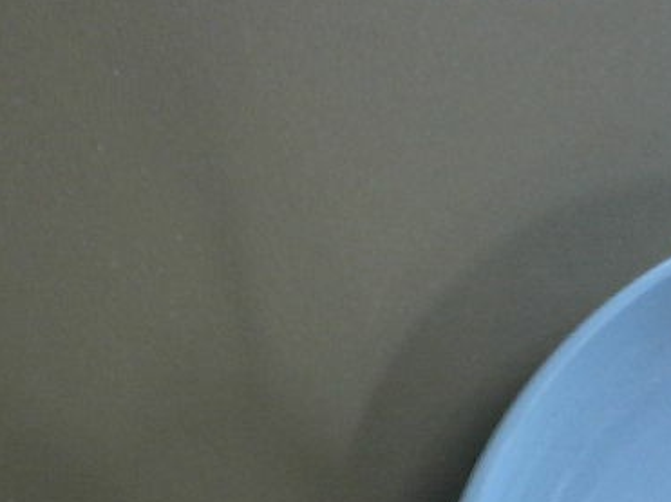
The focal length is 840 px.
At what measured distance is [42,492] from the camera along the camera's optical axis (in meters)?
0.16

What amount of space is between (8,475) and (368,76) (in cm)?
10.9

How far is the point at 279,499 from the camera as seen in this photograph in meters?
0.17

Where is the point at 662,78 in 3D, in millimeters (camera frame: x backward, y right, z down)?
(-199, 77, -41)

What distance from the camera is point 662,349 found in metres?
0.18

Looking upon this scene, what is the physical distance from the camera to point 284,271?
0.579 feet

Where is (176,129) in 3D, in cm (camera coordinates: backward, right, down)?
(-17.4, -3.2, -2.5)

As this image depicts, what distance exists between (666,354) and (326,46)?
0.329 feet

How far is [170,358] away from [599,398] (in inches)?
3.54

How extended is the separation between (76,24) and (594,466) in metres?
0.14

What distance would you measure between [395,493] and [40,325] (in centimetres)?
8.0

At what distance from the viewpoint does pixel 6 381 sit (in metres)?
0.16

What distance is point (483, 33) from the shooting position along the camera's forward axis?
7.50 inches

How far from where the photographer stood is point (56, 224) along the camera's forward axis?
6.61 inches

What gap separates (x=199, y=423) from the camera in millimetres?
170

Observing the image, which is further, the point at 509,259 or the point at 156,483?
the point at 509,259

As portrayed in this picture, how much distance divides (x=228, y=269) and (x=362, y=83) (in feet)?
0.16

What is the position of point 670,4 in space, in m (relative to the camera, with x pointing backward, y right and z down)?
(-0.201, 0.079, -0.059)

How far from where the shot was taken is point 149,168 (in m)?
0.17

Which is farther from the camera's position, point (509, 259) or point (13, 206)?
point (509, 259)
